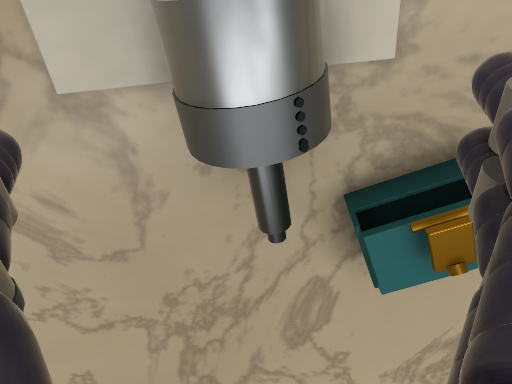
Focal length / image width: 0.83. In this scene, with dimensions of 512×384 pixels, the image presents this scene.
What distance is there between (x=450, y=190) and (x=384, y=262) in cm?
10.0

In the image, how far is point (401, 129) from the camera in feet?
1.240

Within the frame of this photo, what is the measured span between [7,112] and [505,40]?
1.329 ft

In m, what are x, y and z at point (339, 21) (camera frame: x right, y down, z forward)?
(0.062, -0.126, 0.316)

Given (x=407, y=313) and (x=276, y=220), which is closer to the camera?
(x=276, y=220)

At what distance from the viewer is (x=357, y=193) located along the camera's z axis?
1.345 ft

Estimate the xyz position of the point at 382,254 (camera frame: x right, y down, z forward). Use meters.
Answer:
(0.114, 0.056, 0.383)

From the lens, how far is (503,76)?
0.351 feet

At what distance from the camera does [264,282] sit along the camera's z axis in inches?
19.23

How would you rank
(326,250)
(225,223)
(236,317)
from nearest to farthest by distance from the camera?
(225,223) < (326,250) < (236,317)

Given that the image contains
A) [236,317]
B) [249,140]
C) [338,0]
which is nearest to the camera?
[249,140]

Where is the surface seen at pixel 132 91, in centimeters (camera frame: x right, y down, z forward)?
(-10.0, -8.2, 34.6)

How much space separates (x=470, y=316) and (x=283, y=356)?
535 mm

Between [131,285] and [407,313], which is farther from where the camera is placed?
[407,313]

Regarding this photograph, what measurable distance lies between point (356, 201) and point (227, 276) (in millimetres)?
172

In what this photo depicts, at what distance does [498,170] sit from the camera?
110mm

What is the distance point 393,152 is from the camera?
1.286 feet

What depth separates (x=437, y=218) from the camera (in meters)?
0.357

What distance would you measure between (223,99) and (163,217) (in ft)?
0.696

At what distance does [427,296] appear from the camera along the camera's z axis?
51.7 centimetres

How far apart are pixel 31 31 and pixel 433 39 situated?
0.999 feet

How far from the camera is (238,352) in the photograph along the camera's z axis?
0.568 m

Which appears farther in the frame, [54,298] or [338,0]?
[54,298]
